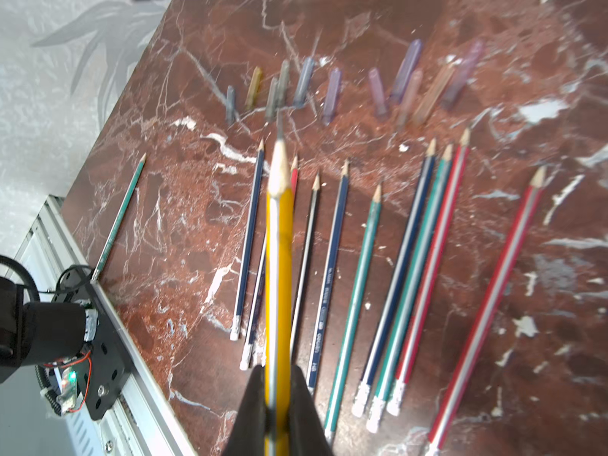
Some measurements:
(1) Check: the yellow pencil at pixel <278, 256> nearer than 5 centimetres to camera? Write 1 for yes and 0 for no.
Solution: 0
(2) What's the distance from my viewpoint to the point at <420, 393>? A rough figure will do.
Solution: The point at <420, 393> lies at roughly 16 centimetres from the camera.
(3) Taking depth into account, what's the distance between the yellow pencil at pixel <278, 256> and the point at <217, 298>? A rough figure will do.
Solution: A straight line from the yellow pencil at pixel <278, 256> to the point at <217, 298> would be 19 centimetres long.
